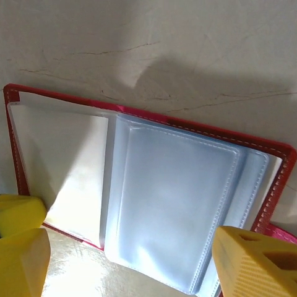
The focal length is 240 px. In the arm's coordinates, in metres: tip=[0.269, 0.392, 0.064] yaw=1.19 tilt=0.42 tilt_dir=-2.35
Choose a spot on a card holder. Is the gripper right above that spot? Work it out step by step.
Card holder: pixel (179, 204)
Spot straight below the gripper: (158, 195)
Gap right in the picture ≈ 0.011 m
Gap up in the picture ≈ -0.003 m
Picture right, in the arm's axes = (cos(yaw), sin(yaw)) = (cos(1.19), sin(1.19)) = (0.372, 0.928)
Picture up, in the arm's axes = (-sin(yaw), cos(yaw)) = (-0.928, 0.372)
Move = gap right * picture right + gap up * picture up = 0.011 * (0.372, 0.928) + (-0.003) * (-0.928, 0.372) = (0.007, 0.009) m
Goal = tip + move = (0.269, 0.392) + (0.007, 0.009) = (0.276, 0.401) m
Distance to move = sqrt(0.007^2 + 0.009^2) = 0.011 m
Lined up (within 0.02 m)? 0.011 < 0.02, so yes
